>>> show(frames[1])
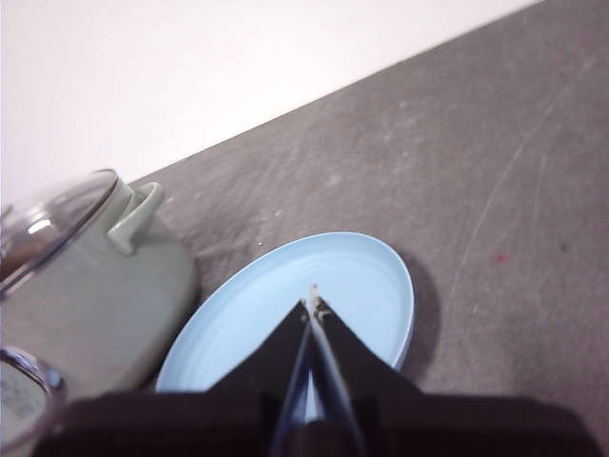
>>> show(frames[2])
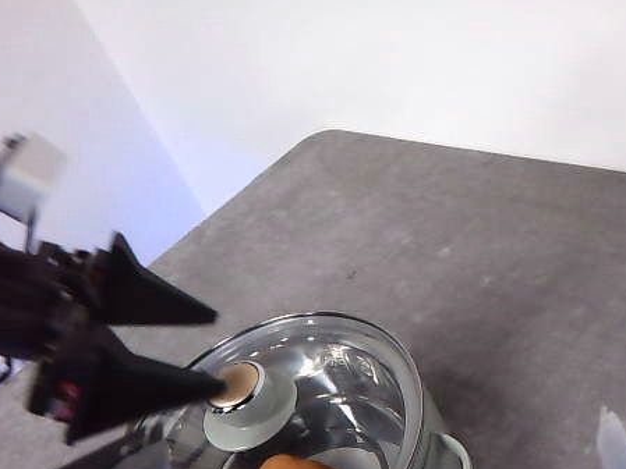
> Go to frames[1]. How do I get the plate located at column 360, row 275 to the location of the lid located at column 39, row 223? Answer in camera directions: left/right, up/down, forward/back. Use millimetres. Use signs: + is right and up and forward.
(-329, 41, 136)
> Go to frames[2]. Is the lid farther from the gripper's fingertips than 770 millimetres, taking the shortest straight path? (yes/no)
no
